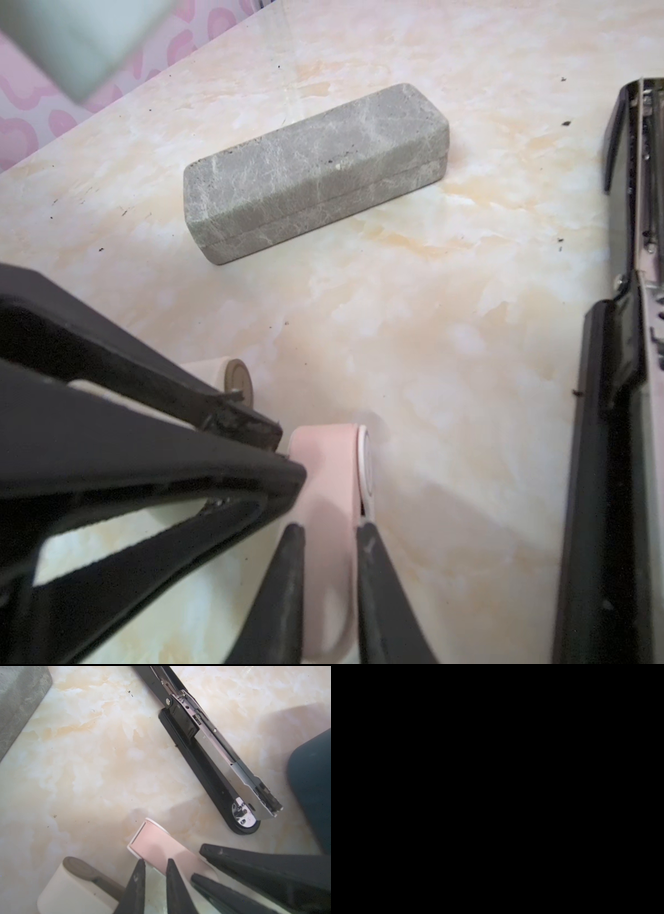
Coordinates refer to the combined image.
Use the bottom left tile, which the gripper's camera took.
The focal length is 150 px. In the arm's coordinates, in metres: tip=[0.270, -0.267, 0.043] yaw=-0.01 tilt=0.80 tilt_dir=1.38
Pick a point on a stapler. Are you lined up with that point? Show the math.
Stapler: pixel (212, 742)
Where the gripper would land if lowered vertically: (151, 867)
Offset right in the image: about 0.057 m
Offset up in the image: about 0.095 m
Image right, in the arm's axes = (cos(yaw), sin(yaw)) = (cos(-0.01), sin(-0.01)) = (1.000, -0.010)
Image up, in the arm's axes = (-sin(yaw), cos(yaw)) = (0.010, 1.000)
Move = offset right * image right + offset up * image up = 0.057 * (1.000, -0.010) + 0.095 * (0.010, 1.000) = (0.058, 0.094) m
Goal = tip + move = (0.270, -0.267) + (0.058, 0.094) = (0.328, -0.173) m
Length of the move = sqrt(0.058^2 + 0.094^2) = 0.110 m
Lined up (within 0.02 m)? 0.110 >= 0.02, so no
